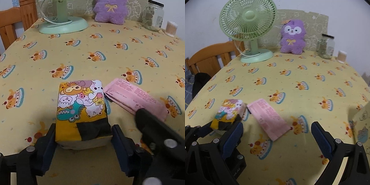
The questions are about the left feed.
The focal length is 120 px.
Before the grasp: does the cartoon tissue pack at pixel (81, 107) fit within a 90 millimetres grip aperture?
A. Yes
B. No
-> A
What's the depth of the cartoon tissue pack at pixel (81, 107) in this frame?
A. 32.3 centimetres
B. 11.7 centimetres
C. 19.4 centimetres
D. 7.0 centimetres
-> B
